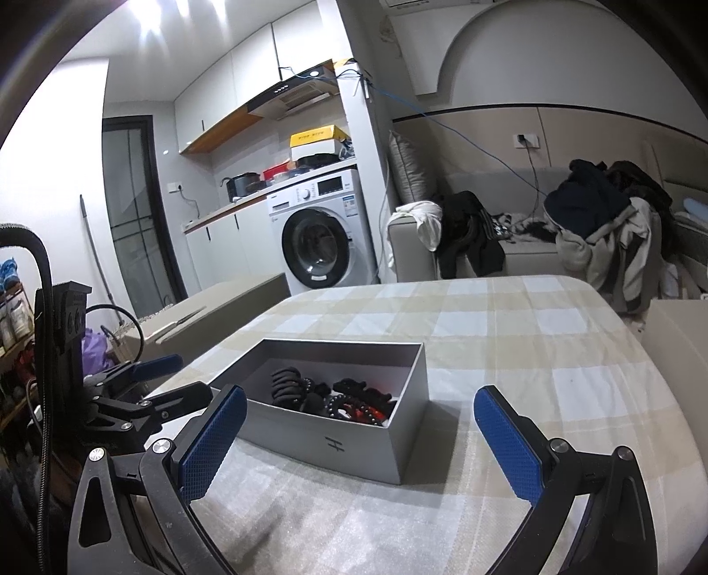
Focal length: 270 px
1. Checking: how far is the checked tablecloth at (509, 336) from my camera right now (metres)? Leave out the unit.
0.311
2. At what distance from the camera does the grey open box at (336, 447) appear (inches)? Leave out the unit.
6.7
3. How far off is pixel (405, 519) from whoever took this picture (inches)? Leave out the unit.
5.4
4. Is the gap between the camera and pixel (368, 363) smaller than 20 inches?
yes
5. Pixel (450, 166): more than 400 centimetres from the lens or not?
no
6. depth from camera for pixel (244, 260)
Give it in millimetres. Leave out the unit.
1918
